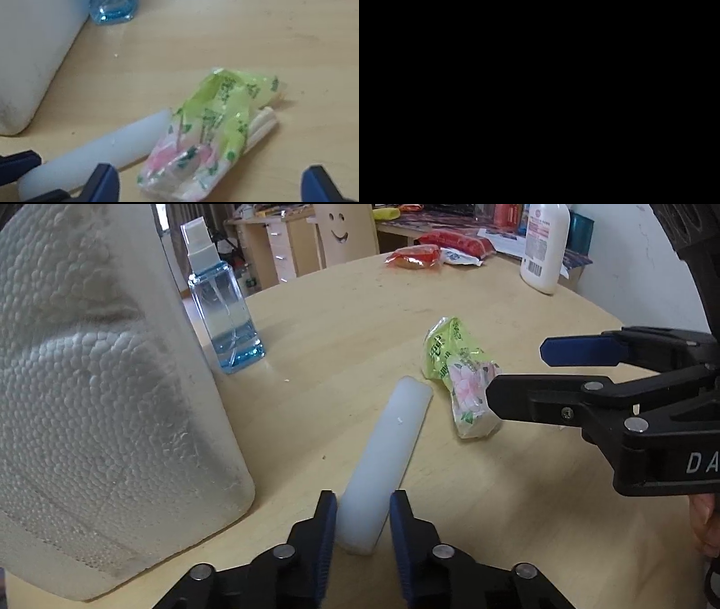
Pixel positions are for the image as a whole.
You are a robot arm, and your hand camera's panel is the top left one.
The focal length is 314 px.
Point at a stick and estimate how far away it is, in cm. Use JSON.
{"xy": [107, 150], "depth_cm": 16.9}
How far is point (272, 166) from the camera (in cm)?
16.0
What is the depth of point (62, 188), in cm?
15.8
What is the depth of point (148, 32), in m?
0.252
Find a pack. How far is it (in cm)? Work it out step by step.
Position in the image: (209, 143)
Opposite edges: (181, 106), (237, 161)
Size in the image = √((237 - 181)² + (161 - 106)²) = 78 px
Actual size ≈ 3.7 cm
Depth = focal length · actual size / size in the image = 314 · 3.7 / 78 = 14.9 cm
